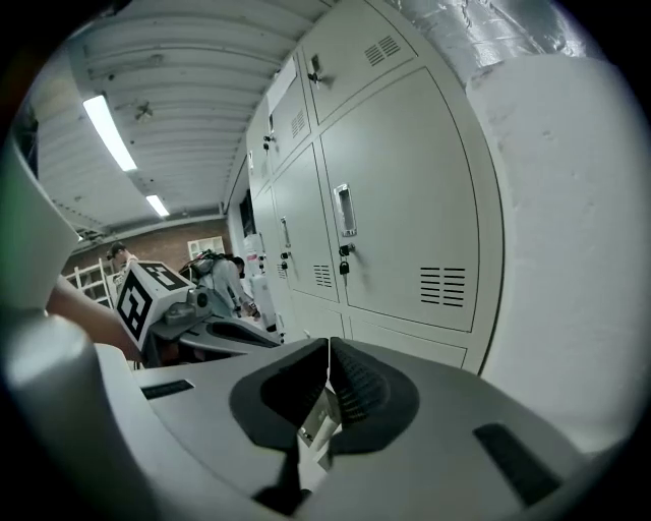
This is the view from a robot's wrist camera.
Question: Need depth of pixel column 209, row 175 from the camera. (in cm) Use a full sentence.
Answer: The photo places pixel column 209, row 175 at a depth of 257.6 centimeters.

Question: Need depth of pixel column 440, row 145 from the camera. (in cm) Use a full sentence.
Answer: The photo places pixel column 440, row 145 at a depth of 15.7 centimeters.

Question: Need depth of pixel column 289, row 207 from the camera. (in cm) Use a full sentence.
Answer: The photo places pixel column 289, row 207 at a depth of 49.4 centimeters.

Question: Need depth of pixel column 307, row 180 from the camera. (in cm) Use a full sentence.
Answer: The photo places pixel column 307, row 180 at a depth of 39.4 centimeters.

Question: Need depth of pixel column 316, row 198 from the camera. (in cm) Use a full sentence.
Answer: The photo places pixel column 316, row 198 at a depth of 38.2 centimeters.

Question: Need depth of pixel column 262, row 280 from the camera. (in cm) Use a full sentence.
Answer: The photo places pixel column 262, row 280 at a depth of 188.7 centimeters.

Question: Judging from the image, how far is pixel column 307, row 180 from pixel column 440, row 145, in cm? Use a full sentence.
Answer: The distance of pixel column 307, row 180 from pixel column 440, row 145 is about 32.6 centimeters.

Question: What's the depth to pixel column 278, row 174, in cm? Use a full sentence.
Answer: The range from the camera to pixel column 278, row 174 is 51.0 centimeters.

